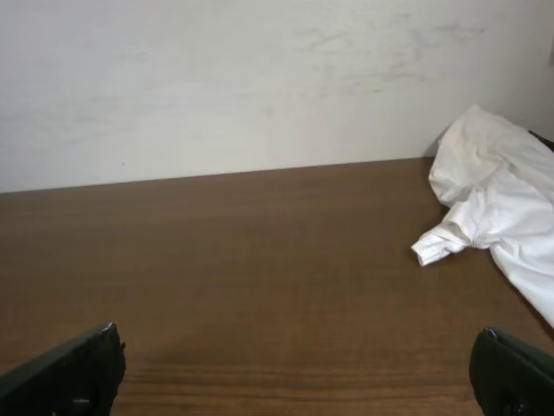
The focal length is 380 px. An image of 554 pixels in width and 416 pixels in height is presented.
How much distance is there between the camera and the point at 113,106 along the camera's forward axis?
24.14 inches

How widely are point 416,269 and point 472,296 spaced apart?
5.8cm

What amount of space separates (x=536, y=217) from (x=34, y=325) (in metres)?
0.52

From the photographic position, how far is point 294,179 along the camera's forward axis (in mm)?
593

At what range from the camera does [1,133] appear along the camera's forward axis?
0.65 m

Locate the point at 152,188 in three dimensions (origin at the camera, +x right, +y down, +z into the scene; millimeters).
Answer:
(-205, -32, 635)

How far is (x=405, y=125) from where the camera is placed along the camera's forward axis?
582 millimetres

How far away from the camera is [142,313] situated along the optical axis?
0.37 m

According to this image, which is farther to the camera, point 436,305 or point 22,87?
point 22,87

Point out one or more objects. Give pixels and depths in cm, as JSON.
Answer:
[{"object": "white wall", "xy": [221, 81], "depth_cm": 57.7}]

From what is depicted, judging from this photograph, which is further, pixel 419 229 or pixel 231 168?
pixel 231 168

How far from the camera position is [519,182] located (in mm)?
420

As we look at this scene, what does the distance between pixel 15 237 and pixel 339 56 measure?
1.745 ft

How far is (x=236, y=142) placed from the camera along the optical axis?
0.62 m

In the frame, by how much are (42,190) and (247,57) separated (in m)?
0.45

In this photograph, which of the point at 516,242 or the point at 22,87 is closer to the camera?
the point at 516,242

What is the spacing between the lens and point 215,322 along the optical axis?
1.132 ft

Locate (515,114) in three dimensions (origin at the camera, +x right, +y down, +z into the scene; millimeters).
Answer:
(370, -144, 557)
